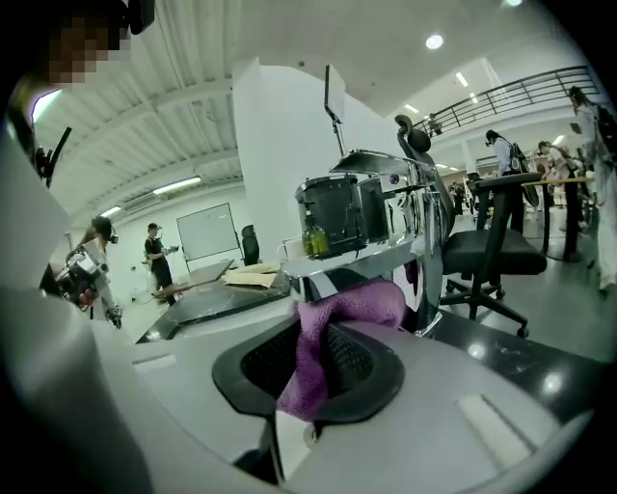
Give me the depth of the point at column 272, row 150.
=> Maybe 86.3cm.
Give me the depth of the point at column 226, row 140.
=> Maybe 217.7cm.
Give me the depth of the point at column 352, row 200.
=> Maybe 122.9cm.
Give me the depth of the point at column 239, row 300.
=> Maybe 30.9cm.
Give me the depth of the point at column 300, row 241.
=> Maybe 41.2cm.
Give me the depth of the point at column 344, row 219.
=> Maybe 122.0cm.
